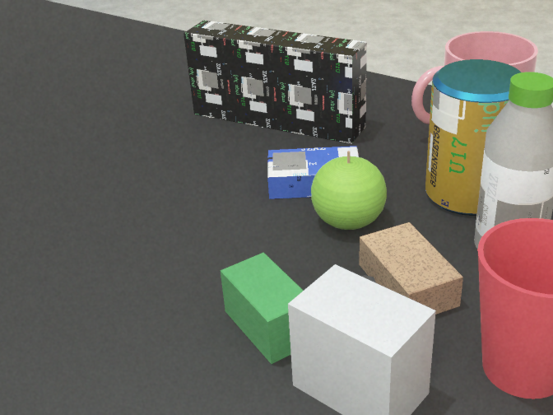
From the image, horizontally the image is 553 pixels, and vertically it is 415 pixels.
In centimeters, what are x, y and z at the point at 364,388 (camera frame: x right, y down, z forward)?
(5.0, 10.3, 42.7)

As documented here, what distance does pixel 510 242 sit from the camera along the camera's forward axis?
18.12 inches

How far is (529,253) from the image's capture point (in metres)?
0.465

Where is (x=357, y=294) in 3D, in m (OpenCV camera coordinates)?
(0.048, 0.051, 0.442)

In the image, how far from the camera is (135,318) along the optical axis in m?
0.538

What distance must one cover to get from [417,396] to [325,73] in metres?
0.347

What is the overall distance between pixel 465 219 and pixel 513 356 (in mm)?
195

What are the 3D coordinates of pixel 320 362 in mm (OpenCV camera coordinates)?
(26, 92, 444)

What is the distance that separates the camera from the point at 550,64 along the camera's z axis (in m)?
2.498

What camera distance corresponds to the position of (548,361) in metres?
0.432

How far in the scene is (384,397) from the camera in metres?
0.418

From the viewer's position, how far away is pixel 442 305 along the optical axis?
1.705ft

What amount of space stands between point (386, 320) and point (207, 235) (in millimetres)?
231

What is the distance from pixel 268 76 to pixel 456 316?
32.1 cm

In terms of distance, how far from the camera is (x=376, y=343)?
1.336 ft

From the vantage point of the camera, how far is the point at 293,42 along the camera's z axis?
0.712 m
